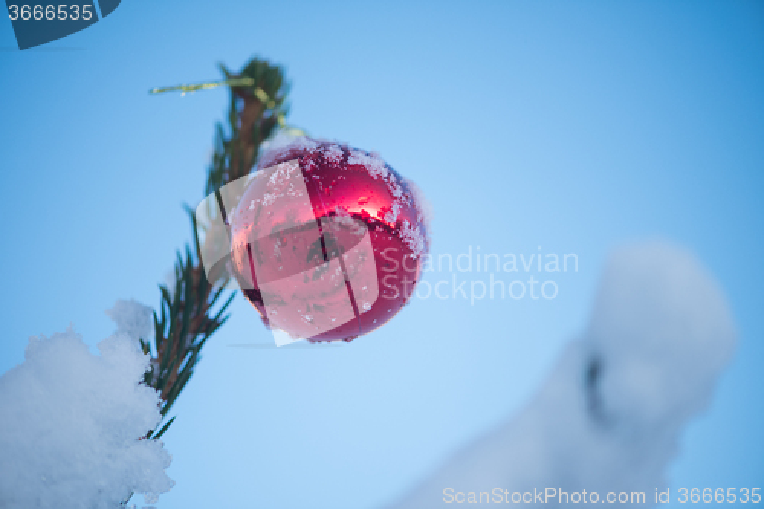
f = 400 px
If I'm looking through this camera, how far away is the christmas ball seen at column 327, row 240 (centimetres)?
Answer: Looking through the camera, the christmas ball seen at column 327, row 240 is about 11 centimetres away.
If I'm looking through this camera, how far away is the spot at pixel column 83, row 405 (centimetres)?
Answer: Looking through the camera, the spot at pixel column 83, row 405 is about 11 centimetres away.
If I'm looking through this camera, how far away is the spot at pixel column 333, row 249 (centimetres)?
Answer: Looking through the camera, the spot at pixel column 333, row 249 is about 11 centimetres away.
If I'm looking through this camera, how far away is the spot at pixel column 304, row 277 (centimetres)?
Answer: Looking through the camera, the spot at pixel column 304, row 277 is about 11 centimetres away.
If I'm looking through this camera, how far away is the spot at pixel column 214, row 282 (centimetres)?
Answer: Looking through the camera, the spot at pixel column 214, row 282 is about 14 centimetres away.
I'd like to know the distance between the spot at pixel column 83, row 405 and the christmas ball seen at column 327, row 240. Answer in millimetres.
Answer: The Euclidean distance from the spot at pixel column 83, row 405 to the christmas ball seen at column 327, row 240 measures 83 millimetres.
